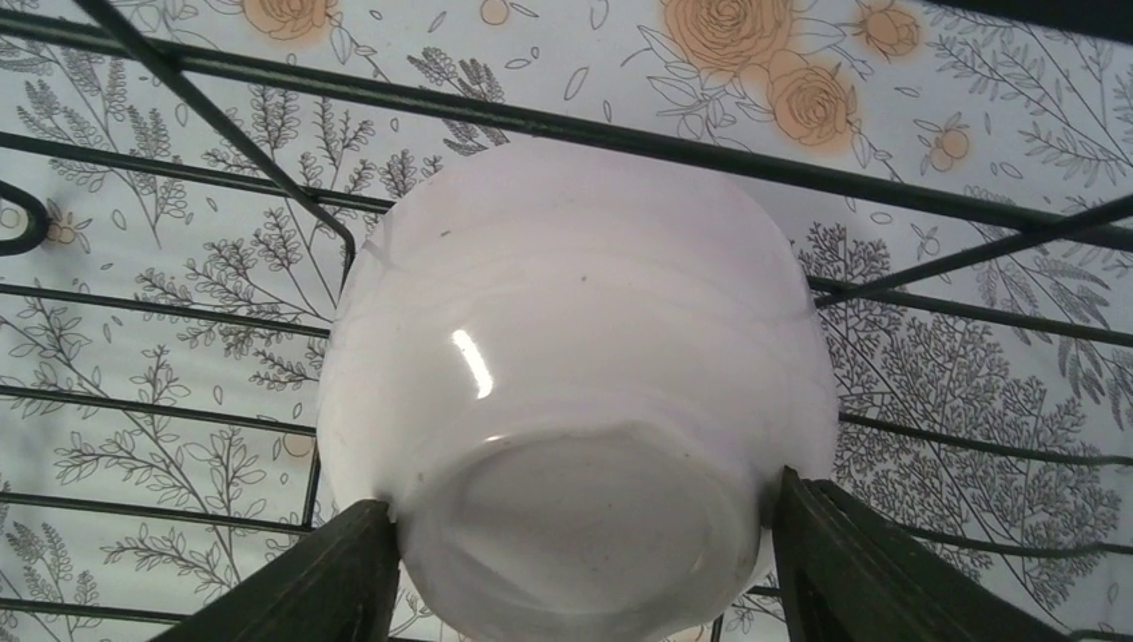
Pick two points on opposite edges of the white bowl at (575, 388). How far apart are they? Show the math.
Physical size ≈ 9.3 cm
Edges: (319, 390), (835, 390)
Size in pixels = 835 − 319 = 516 px
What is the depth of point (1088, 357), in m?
0.195
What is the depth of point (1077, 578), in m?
0.192
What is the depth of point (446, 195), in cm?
10.2
